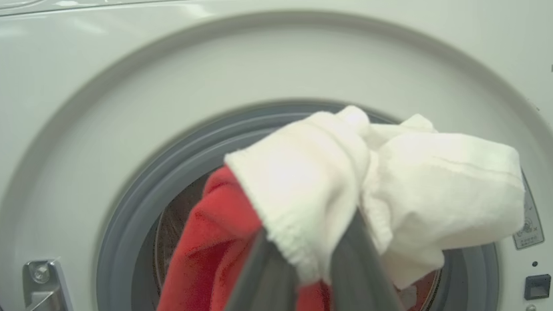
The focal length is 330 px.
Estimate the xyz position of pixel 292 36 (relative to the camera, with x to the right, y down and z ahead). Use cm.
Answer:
(1.2, -8.3, 22.6)

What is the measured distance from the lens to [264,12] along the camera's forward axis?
21.2 cm

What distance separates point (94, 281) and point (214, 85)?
0.622 feet

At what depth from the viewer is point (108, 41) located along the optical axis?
0.22m

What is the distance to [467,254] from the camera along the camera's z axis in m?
0.26

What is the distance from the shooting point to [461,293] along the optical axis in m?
0.28

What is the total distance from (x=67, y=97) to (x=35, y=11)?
0.06 metres

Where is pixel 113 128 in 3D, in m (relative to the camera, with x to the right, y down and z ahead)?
(-0.119, -0.020, 0.250)

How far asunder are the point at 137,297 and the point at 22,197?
12.0 centimetres

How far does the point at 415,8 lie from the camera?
0.20 meters

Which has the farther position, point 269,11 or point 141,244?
point 141,244

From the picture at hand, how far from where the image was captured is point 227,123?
24.7cm

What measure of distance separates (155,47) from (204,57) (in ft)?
0.10

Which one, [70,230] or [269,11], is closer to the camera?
[269,11]

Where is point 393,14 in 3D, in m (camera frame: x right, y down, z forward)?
(0.078, -0.094, 0.205)

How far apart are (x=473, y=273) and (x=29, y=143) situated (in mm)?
356

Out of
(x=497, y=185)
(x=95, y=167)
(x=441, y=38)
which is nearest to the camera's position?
(x=497, y=185)

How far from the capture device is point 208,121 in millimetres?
248

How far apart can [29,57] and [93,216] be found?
123 mm

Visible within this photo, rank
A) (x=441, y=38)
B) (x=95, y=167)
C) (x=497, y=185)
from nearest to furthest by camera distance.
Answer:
(x=497, y=185)
(x=441, y=38)
(x=95, y=167)

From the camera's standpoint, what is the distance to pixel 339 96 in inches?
9.27

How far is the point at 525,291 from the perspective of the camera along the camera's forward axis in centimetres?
26.4

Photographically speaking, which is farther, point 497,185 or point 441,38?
point 441,38
